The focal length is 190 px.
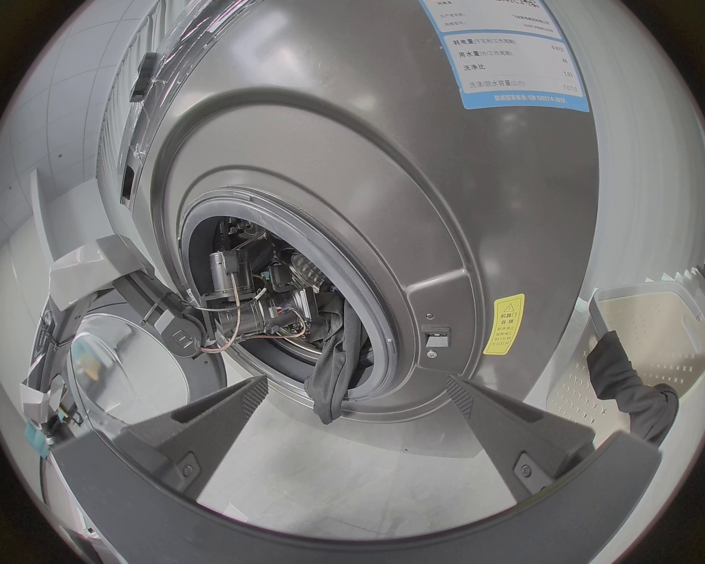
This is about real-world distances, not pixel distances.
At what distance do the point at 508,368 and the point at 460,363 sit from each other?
0.04m

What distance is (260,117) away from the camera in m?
0.09

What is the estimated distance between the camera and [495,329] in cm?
10.7

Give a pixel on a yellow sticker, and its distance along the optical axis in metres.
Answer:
[503,325], 0.102 metres

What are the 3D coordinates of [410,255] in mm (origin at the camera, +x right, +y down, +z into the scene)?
(34, -16, 109)

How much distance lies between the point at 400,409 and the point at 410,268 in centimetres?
21.5

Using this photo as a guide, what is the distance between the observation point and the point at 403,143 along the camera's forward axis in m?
0.07

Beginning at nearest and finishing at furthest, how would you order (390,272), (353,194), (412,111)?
1. (412,111)
2. (353,194)
3. (390,272)

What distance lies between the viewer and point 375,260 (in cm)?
12.2

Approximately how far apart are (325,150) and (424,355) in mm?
166

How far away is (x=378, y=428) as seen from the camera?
29.7 cm

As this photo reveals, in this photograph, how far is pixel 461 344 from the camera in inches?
5.07

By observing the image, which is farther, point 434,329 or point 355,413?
point 355,413

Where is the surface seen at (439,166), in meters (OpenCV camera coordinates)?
(0.039, -0.052, 0.073)

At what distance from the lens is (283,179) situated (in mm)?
110

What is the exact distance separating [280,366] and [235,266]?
0.719 ft

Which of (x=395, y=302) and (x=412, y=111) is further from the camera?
(x=395, y=302)

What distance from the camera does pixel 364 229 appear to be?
111 millimetres
